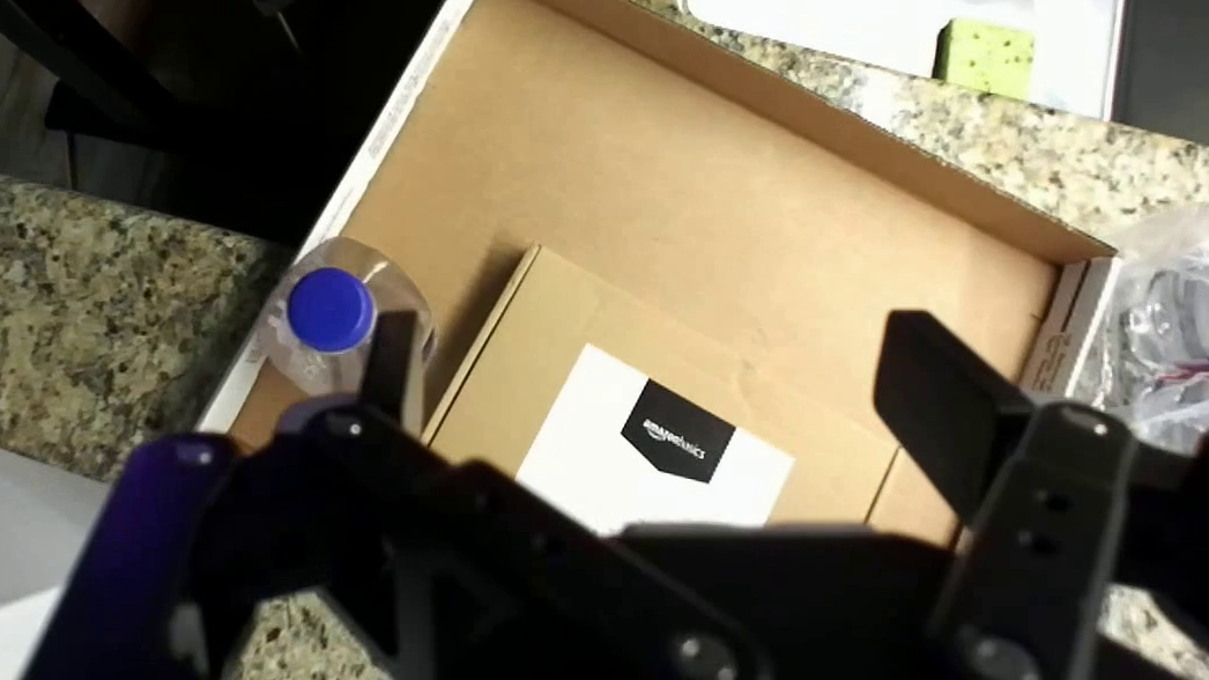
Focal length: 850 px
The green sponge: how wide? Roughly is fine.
Best guess: 60 mm.
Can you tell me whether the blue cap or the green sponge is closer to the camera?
That would be the blue cap.
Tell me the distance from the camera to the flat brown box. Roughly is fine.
Approximately 453 mm.
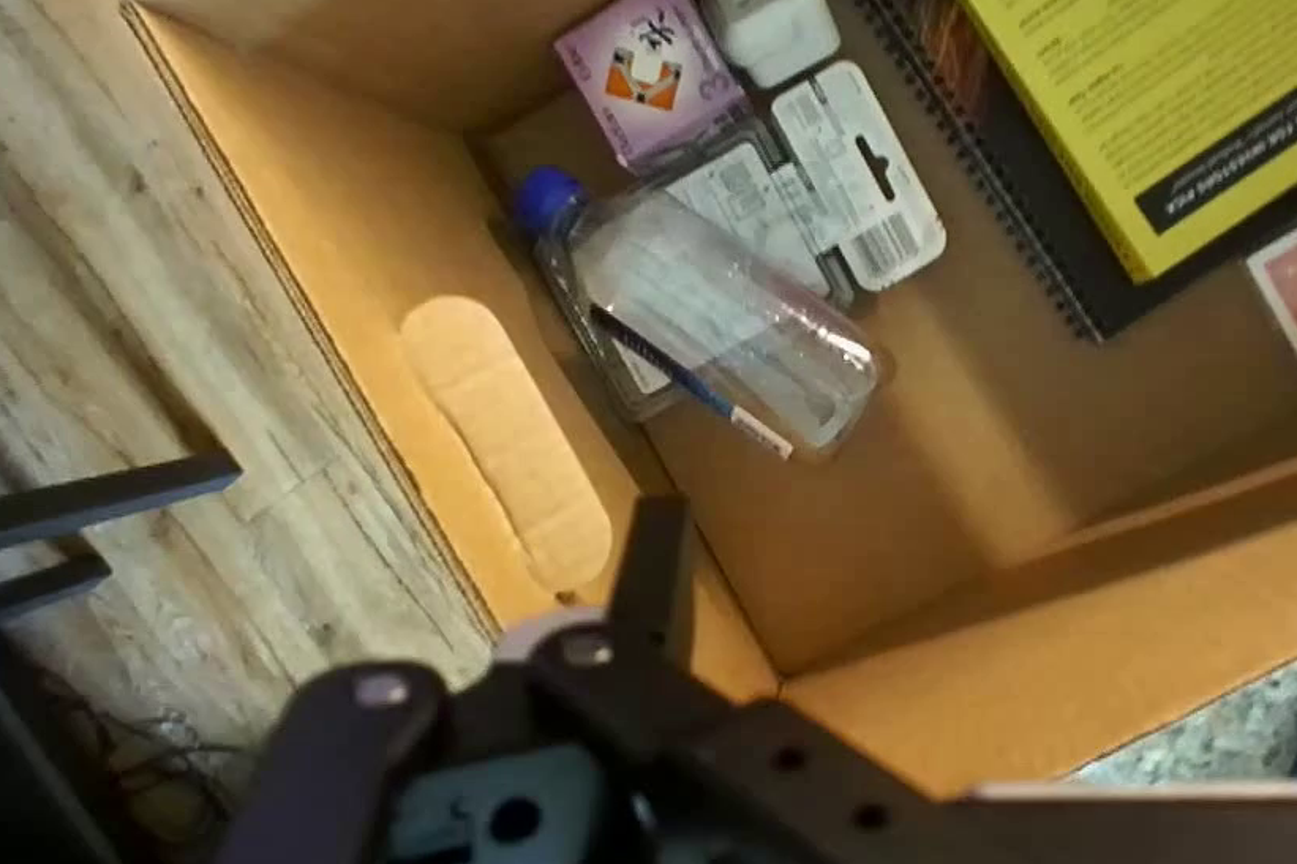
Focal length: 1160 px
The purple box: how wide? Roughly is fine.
Best guess: 61 mm.
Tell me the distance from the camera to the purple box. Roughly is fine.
Approximately 495 mm.
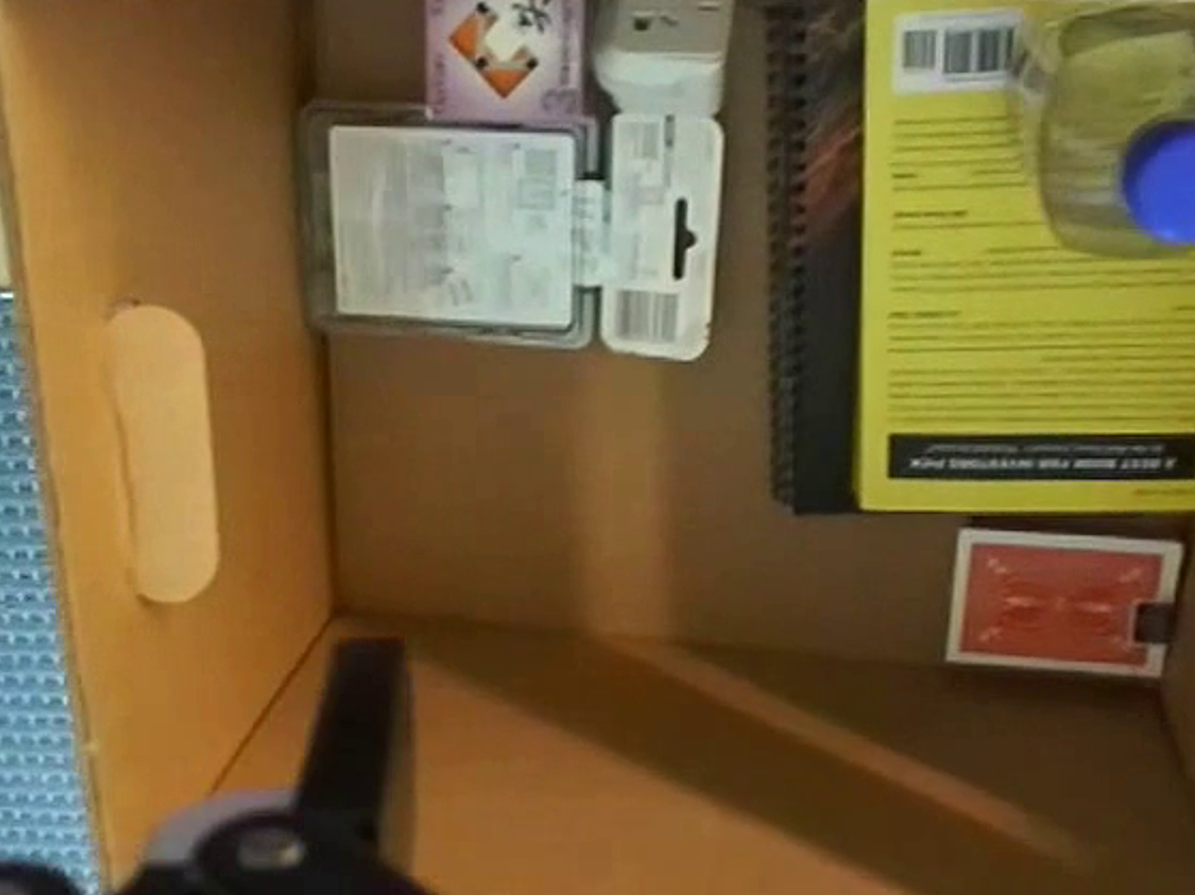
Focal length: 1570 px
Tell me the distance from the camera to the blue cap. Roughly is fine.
Approximately 409 mm.
